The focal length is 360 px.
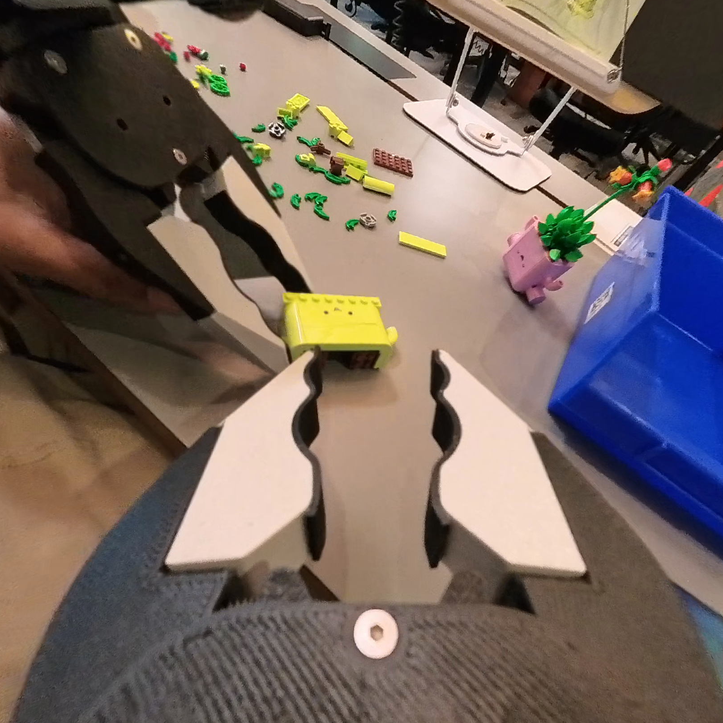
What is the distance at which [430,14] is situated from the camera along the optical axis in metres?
1.855

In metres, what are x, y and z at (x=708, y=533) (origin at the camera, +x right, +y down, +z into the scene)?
(0.252, 0.126, 0.240)

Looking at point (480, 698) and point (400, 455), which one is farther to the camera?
point (400, 455)

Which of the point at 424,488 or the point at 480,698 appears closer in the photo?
the point at 480,698

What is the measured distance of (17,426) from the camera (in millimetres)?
202

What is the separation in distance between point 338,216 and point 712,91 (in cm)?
43.7

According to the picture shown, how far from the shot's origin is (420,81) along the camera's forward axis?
670 millimetres

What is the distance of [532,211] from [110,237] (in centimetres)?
49.7

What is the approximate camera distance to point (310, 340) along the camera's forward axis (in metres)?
0.204

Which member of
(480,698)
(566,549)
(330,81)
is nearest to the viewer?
(480,698)

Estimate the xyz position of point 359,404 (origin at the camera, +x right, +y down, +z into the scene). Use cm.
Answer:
(0.0, 2.8, 22.4)

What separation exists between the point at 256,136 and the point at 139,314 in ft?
0.840

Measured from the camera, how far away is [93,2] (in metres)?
0.140

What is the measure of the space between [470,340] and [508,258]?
11.9 cm

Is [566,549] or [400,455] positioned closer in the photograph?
[566,549]

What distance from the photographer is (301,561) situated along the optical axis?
0.072m

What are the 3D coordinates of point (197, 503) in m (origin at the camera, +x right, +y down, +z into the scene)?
(-0.033, 0.029, 0.072)

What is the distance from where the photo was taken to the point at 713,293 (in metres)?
0.379

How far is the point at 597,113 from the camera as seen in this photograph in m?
1.969

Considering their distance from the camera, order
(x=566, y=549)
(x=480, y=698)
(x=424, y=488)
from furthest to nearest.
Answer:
(x=424, y=488)
(x=566, y=549)
(x=480, y=698)

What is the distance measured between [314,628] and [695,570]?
11.89 inches

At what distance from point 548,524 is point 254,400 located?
0.078 m

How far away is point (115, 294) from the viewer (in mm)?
178
